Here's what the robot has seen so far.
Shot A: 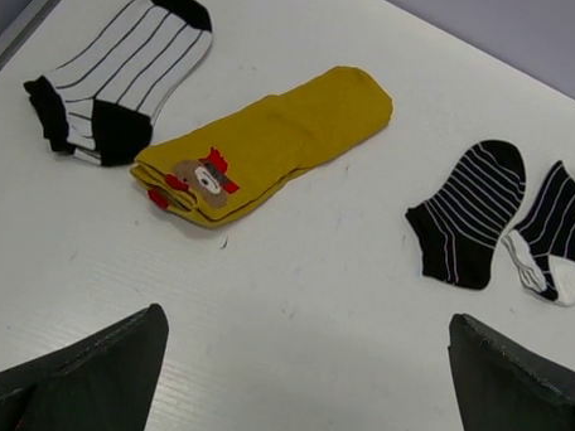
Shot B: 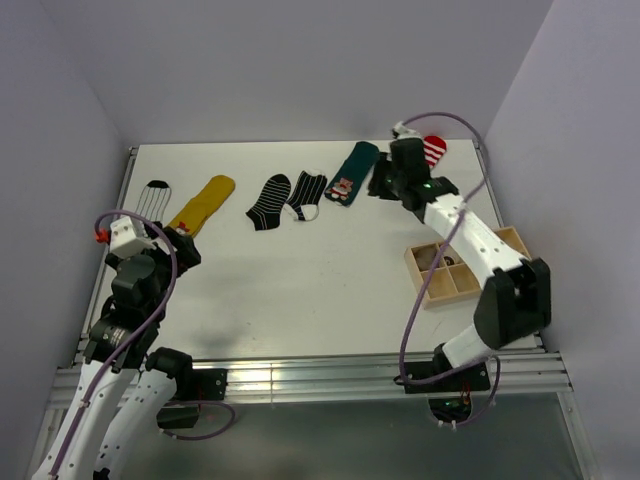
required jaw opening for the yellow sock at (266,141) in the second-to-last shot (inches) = 3.3
